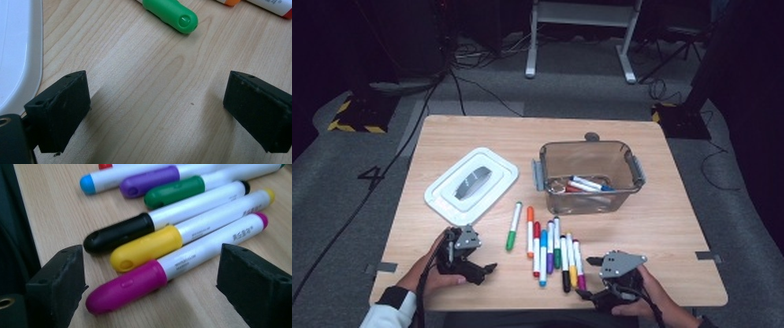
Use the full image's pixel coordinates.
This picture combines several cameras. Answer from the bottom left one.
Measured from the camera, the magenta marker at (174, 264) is 12cm away.
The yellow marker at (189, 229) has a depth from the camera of 13cm.
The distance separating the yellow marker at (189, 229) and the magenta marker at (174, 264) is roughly 3cm.
